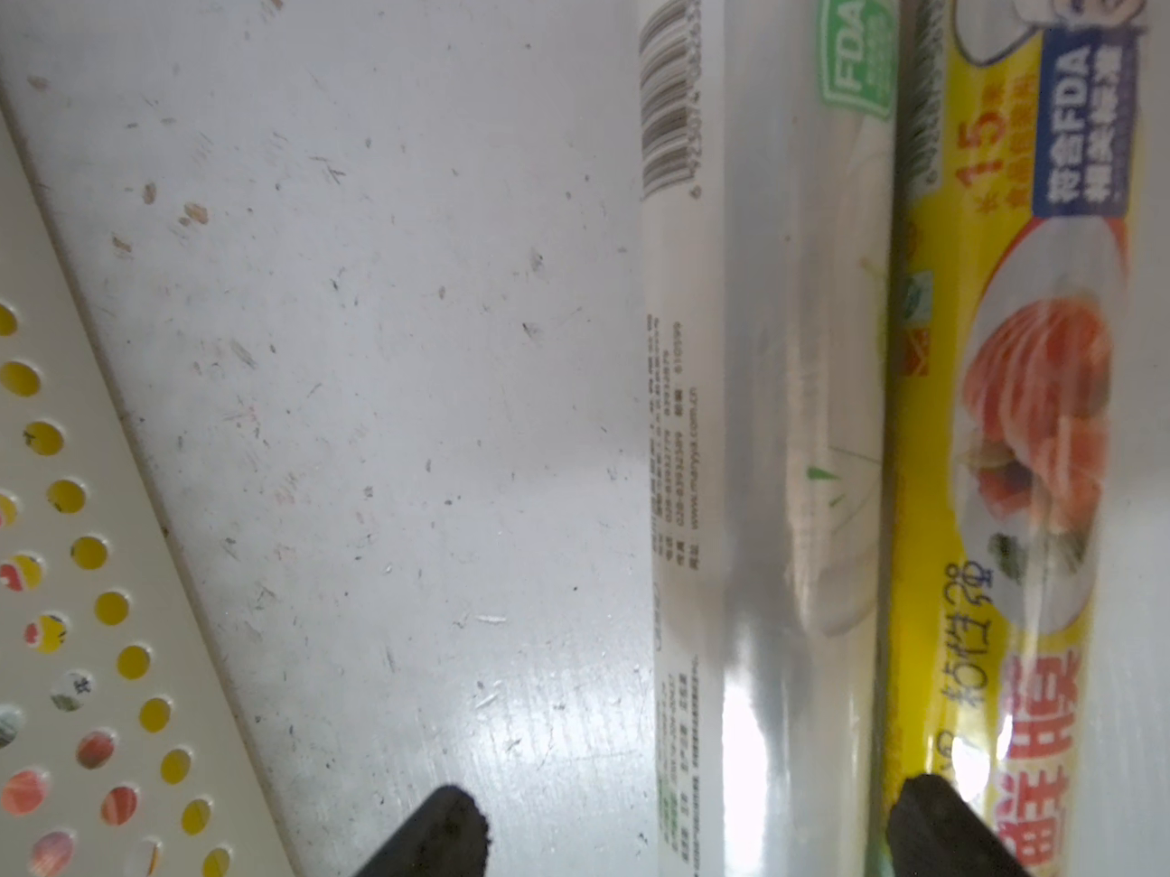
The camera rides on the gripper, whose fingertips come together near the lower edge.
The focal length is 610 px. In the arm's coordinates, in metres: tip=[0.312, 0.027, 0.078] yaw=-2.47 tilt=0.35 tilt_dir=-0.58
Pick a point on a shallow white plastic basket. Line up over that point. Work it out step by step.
Shallow white plastic basket: at (32, 813)
Where the gripper would land: (690, 735)
Gap right in the image ≈ -0.145 m
Gap up in the image ≈ -0.023 m
Image right, in the arm's axes = (cos(yaw), sin(yaw)) = (cos(-2.47), sin(-2.47)) = (-0.783, -0.622)
Image up, in the arm's axes = (-sin(yaw), cos(yaw)) = (0.622, -0.783)
Move = gap right * image right + gap up * image up = -0.145 * (-0.783, -0.622) + (-0.023) * (0.622, -0.783) = (0.099, 0.108) m
Goal = tip + move = (0.312, 0.027) + (0.099, 0.108) = (0.411, 0.135) m
Distance to move = sqrt(0.099^2 + 0.108^2) = 0.147 m
Lined up before the move (within 0.02 m)? 0.147 >= 0.02, so no
